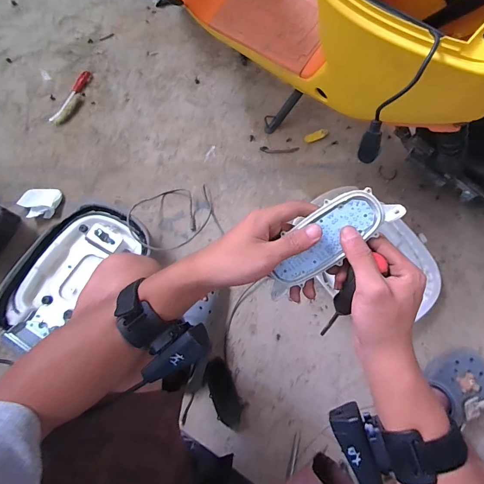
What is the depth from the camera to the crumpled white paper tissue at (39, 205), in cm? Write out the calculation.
Edge pixels: (16, 203), (62, 203)
Actual size across the view ≈ 12.7 cm
Apparent size = 62 − 16 = 46 px
Focal length ≈ 310 px
Depth = focal length × actual size ÷ apparent size = 310 × 12.7 ÷ 46 = 85.6 cm
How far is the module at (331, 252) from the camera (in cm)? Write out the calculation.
Edge pixels: (272, 298), (404, 206)
Actual size across the view ≈ 16.0 cm
Apparent size = √((404 − 272)² + (298 − 206)²) = 161 px
Depth = focal length × actual size ÷ apparent size = 310 × 16.0 ÷ 161 = 30.8 cm
